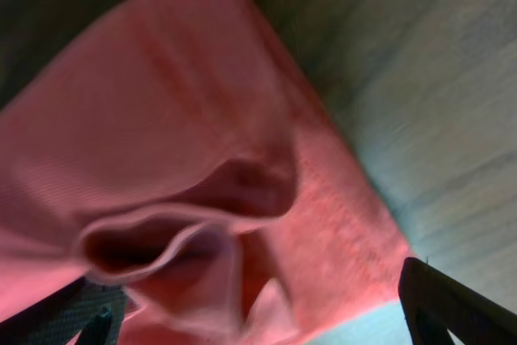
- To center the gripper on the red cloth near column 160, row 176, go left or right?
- Left
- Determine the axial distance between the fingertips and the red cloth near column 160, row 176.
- 0.010m
